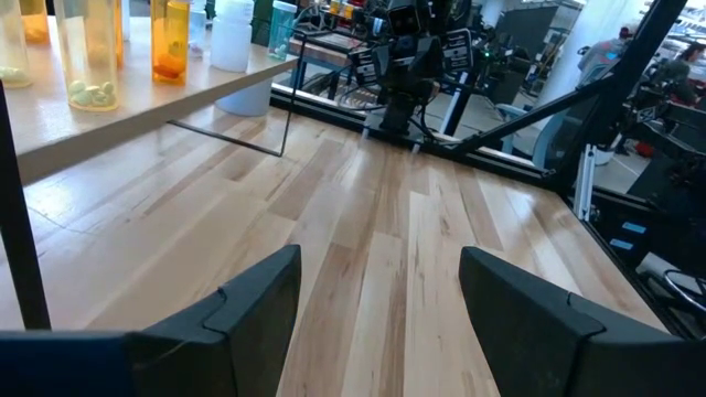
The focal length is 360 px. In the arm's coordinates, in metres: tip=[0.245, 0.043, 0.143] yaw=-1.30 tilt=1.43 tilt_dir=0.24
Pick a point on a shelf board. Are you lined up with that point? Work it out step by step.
Shelf board: pixel (134, 105)
Spot straight below the gripper: below the image
Error right in the image ≈ -0.137 m
Error up in the image ≈ 0.115 m
Image right, in the arm's axes = (cos(yaw), sin(yaw)) = (cos(-1.30), sin(-1.30)) = (0.267, -0.964)
Image up, in the arm's axes = (-sin(yaw), cos(yaw)) = (0.964, 0.267)
Move = error right × image right + error up × image up = -0.137 × (0.267, -0.964) + 0.115 × (0.964, 0.267) = (0.074, 0.163) m
Goal = tip + move = (0.245, 0.043) + (0.074, 0.163) = (0.319, 0.206) m
Length of the move = √(0.074² + 0.163²) = 0.179 m
Lined up (within 0.02 m)? 0.179 ≥ 0.02, so no
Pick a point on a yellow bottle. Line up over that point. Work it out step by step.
Yellow bottle: pixel (92, 55)
Spot straight below the gripper: below the image
Error right in the image ≈ -0.147 m
Error up in the image ≈ 0.097 m
Image right, in the arm's axes = (cos(yaw), sin(yaw)) = (cos(-1.30), sin(-1.30)) = (0.267, -0.964)
Image up, in the arm's axes = (-sin(yaw), cos(yaw)) = (0.964, 0.267)
Move = error right × image right + error up × image up = -0.147 × (0.267, -0.964) + 0.097 × (0.964, 0.267) = (0.054, 0.168) m
Goal = tip + move = (0.245, 0.043) + (0.054, 0.168) = (0.299, 0.211) m
Length of the move = √(0.054² + 0.168²) = 0.176 m
Lined up already (within 0.02 m)? 0.176 ≥ 0.02, so no
